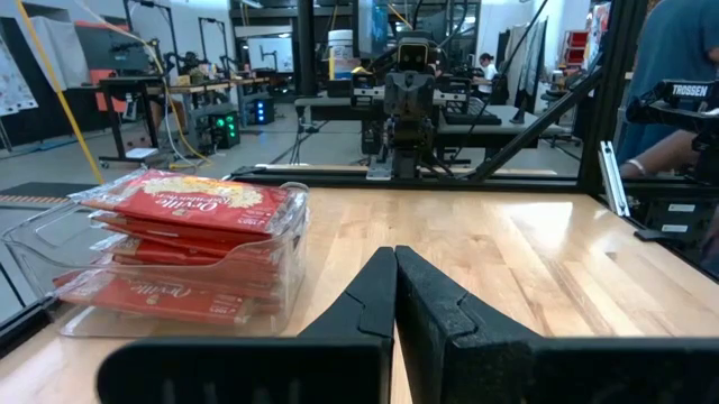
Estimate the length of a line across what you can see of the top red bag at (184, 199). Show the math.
Real span ≈ 17.2 cm
Edge pixels: (100, 187), (292, 215)
Span in pixels = √((292 − 100)² + (215 − 187)²) = 194 px
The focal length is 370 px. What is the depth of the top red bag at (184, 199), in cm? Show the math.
Depth = focal length × real span ÷ span in pixels = 370 × 17.2 ÷ 194 = 32.8 cm
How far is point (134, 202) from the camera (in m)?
0.312
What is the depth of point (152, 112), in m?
3.974
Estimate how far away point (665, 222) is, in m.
0.716
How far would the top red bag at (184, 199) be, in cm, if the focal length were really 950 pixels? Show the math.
Depth = focal length × real span ÷ span in pixels = 950 × 17.2 ÷ 194 = 84.2 cm
